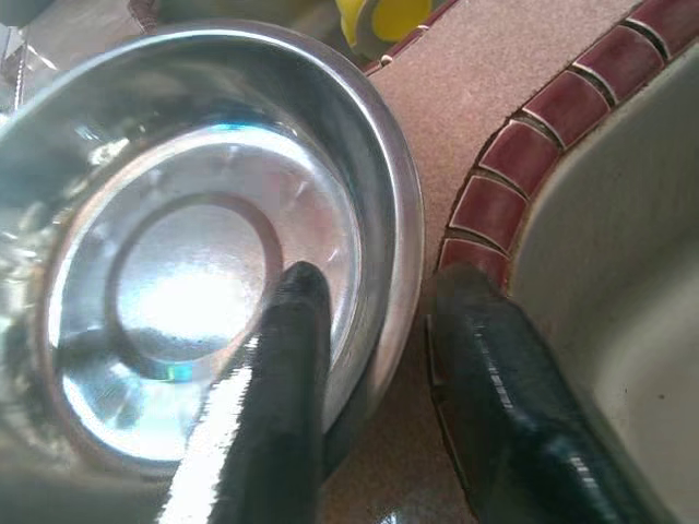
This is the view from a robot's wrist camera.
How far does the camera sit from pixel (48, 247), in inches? around 6 in
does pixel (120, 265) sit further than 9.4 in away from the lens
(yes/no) no
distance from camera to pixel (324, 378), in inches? around 3 in
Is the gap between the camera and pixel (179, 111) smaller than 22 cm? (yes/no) yes
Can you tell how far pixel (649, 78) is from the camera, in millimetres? around 123 mm
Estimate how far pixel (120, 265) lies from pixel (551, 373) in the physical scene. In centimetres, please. around 15 cm
